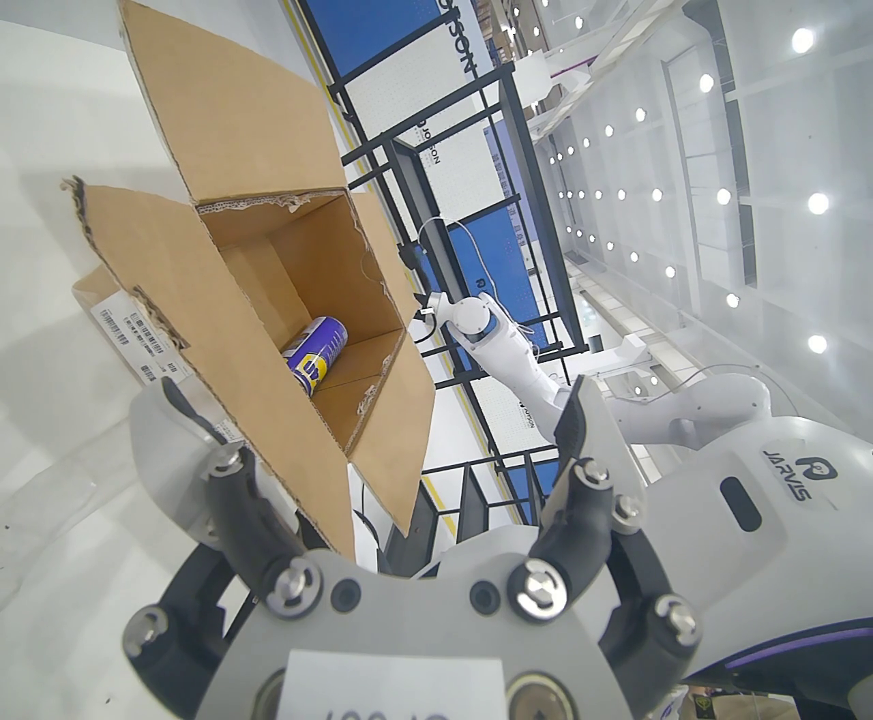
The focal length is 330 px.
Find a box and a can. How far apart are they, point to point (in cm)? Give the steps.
Box: at (238, 115), depth ≈ 25.7 cm
Can: at (314, 349), depth ≈ 44.7 cm
Difference across the image ≈ 18.4 cm
Depth difference = 44.7 - 25.7 = 19.0 cm
Total distance = sqrt(difference across the image^2 + depth difference^2) = sqrt(18.4^2 + 19.0^2) = 26.4 cm
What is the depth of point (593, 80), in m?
4.08
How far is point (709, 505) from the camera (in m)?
0.35
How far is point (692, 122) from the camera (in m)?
3.51
